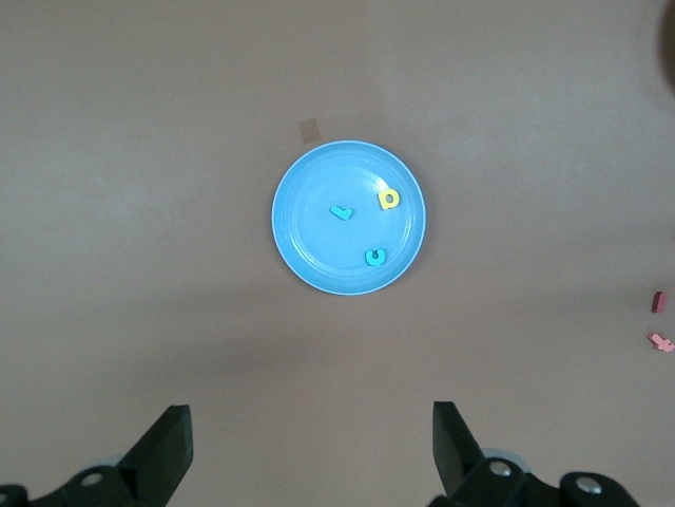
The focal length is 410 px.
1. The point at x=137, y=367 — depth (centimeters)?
58.9 cm or so.
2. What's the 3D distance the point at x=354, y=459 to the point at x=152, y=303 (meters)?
Around 0.369 m, point to point.
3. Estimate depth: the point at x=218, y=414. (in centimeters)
It's about 59.4 cm away.
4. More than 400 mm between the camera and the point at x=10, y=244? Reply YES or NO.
YES
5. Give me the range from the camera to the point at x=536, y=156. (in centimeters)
Roughly 52.7 cm from the viewpoint.
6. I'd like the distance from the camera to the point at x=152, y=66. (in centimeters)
Around 53.2 cm.
